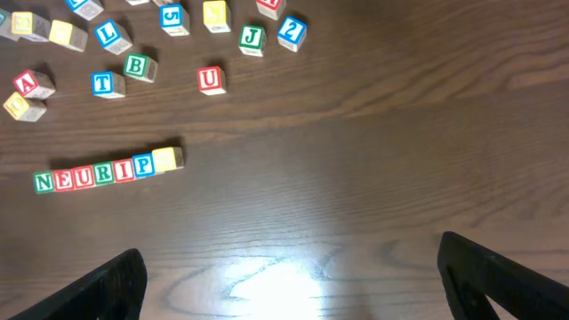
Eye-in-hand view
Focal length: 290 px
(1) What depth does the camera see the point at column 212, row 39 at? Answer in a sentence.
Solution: The z-distance from the camera to the point at column 212, row 39 is 41.5 centimetres.
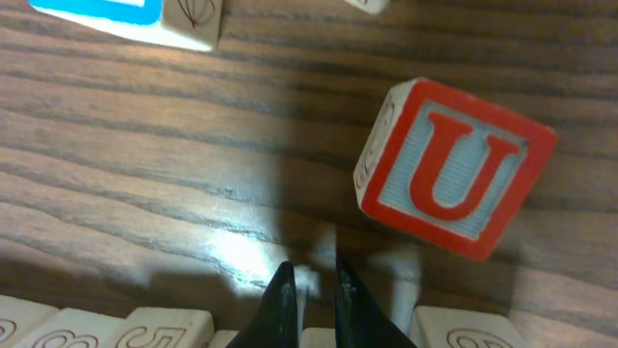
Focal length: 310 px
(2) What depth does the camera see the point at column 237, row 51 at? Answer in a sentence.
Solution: The z-distance from the camera to the point at column 237, row 51 is 9.3 centimetres.
